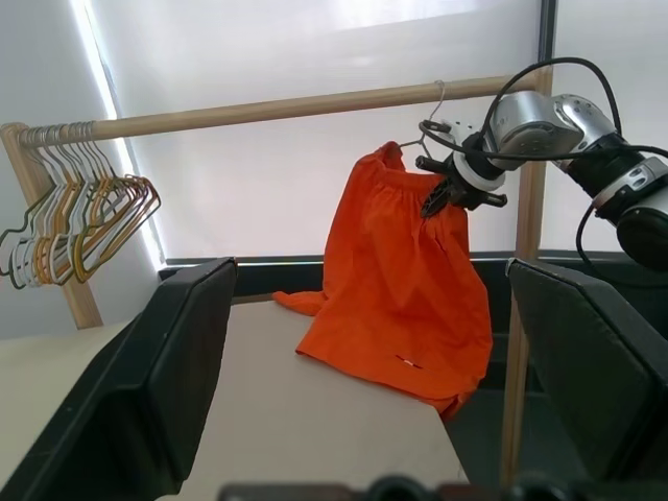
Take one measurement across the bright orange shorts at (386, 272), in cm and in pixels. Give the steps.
Real span ~ 29.7 cm
Edges: (329, 237), (491, 338)
Span in pixels = sqrt((491 - 329)**2 + (338 - 237)**2) = 191 px
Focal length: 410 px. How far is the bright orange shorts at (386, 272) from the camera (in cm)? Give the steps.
Distance = focal length * real span / span in pixels = 410 * 29.7 / 191 = 63.8 cm
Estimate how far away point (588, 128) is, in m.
0.392
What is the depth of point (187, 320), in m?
0.073
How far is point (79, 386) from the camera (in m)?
0.062
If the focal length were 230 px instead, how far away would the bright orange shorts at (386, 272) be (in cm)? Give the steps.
Distance = focal length * real span / span in pixels = 230 * 29.7 / 191 = 35.8 cm
